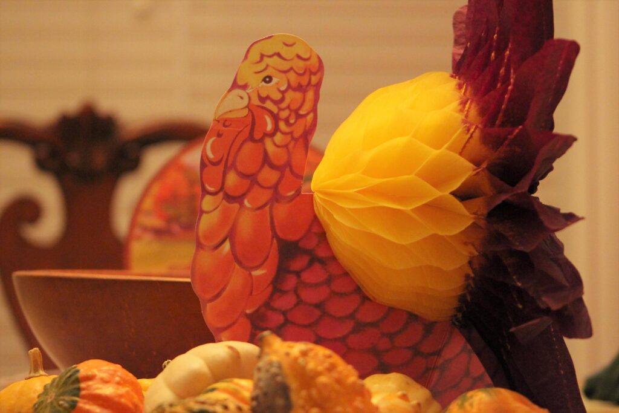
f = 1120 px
Q: How far off is the point at <468, 171> from whoever took this picture? Report lengths in cm. Digits only.
A: 60.7
Q: Guess how far the yellow honeycomb tissue paper at <401, 195> is from the lens. Report lengths in cm. Digits only.
A: 61.7
Q: How far back from the lens is the point at <419, 284>? Report lengths in cm. Digits only.
A: 63.5
Q: What's the camera's distance to the point at <311, 293>? Report lengths in cm. Digits only.
A: 65.4
Q: So how far away from us is the point at <469, 132> in this picture? Report lengths in cm. Digits only.
A: 61.1
Q: If I drew a straight line from the point at <469, 132> to the yellow honeycomb tissue paper at <401, 195>, how long would it be? Report lengths in cm. Digits only.
A: 5.0
Q: how far the point at <419, 284> from the point at <468, 171>
Report lengths in cm. Digits only.
A: 7.3
